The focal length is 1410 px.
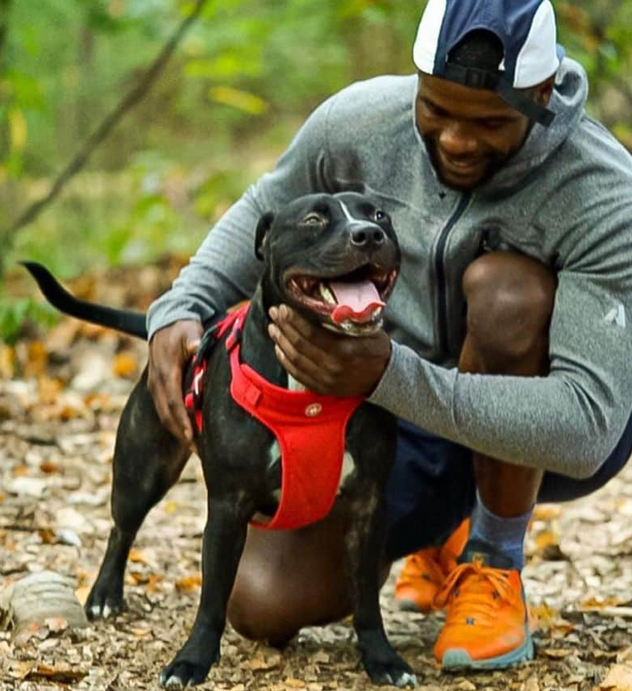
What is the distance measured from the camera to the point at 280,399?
3.20 metres

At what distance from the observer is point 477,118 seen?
125 inches

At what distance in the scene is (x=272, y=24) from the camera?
351 inches

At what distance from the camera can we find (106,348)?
6.46 m

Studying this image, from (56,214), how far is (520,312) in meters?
5.70

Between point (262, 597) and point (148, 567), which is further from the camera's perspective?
point (148, 567)

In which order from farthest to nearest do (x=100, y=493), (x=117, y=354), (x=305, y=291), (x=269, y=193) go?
(x=117, y=354), (x=100, y=493), (x=269, y=193), (x=305, y=291)

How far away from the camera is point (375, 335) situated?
301 centimetres

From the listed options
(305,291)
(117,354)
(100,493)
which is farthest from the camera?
(117,354)

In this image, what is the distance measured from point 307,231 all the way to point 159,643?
3.98ft

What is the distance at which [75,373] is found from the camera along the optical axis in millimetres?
6183

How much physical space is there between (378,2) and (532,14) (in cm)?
443

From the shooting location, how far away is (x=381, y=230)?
2.97 meters

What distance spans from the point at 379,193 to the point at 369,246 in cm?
65

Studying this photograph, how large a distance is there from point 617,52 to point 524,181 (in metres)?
5.59

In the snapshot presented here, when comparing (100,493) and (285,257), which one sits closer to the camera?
(285,257)

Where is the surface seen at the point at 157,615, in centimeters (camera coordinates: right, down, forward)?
(-43, 73, 385)

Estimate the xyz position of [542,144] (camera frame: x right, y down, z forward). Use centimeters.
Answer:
(53, -47, 329)

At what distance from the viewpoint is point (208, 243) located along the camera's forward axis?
12.3ft

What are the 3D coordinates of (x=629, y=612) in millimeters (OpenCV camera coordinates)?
(842, 716, 3757)

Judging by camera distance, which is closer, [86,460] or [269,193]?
[269,193]

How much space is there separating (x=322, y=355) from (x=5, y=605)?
121cm

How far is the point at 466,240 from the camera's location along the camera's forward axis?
135 inches
